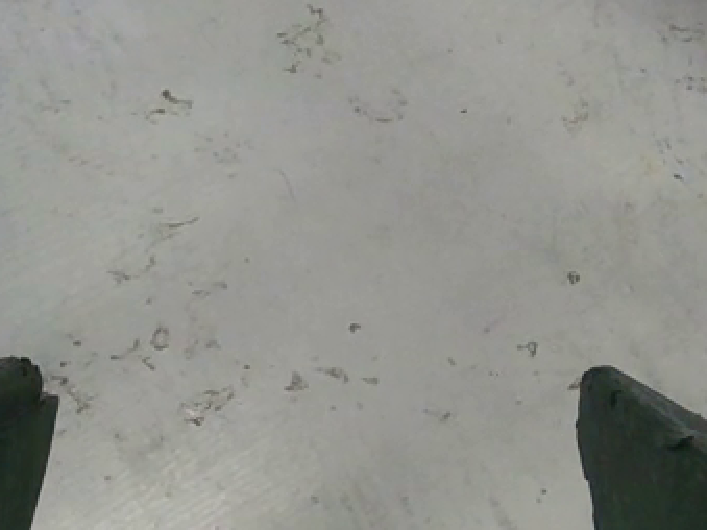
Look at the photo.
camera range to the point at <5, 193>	37.0 centimetres.
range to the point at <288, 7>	41.7 centimetres.
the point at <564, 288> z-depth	37.5 centimetres.
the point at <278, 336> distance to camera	35.7 centimetres.
